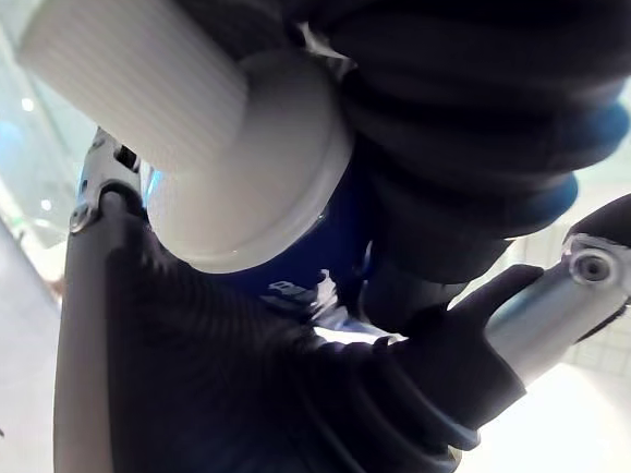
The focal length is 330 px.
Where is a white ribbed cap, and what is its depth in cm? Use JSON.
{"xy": [109, 40], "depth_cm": 4.5}
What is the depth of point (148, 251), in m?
0.075
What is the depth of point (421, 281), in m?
0.077
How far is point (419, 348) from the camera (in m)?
0.079
